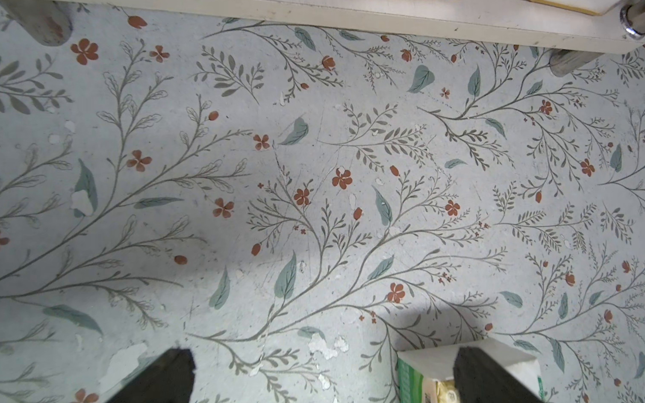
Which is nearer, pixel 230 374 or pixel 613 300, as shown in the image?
pixel 230 374

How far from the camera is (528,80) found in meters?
0.289

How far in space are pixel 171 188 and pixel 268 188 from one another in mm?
64

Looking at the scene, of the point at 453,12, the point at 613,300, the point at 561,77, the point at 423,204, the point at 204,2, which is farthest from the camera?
the point at 561,77

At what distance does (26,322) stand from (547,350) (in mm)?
385

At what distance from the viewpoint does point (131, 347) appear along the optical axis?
181 mm

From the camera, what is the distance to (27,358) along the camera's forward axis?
0.554 feet

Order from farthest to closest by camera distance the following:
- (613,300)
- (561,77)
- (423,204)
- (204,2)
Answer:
1. (561,77)
2. (613,300)
3. (423,204)
4. (204,2)

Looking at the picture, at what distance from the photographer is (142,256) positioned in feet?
0.621

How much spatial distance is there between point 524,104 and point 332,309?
26.8 centimetres

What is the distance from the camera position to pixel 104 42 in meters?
0.202

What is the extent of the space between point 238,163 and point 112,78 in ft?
0.323

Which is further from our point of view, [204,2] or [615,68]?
[615,68]

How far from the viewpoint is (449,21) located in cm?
18.8

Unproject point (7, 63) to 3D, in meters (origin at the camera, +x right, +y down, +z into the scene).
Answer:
(-0.200, -0.082, 0.188)

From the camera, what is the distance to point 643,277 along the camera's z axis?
0.945ft

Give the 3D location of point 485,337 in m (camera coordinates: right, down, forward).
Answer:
(0.137, 0.107, 0.236)

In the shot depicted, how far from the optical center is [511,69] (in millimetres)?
285

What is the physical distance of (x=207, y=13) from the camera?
168 mm

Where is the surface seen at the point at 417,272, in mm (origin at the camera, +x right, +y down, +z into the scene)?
(77, 54, 231)

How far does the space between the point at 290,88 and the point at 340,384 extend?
8.33 inches

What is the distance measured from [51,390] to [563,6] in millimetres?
419

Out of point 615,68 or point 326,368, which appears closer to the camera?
point 326,368
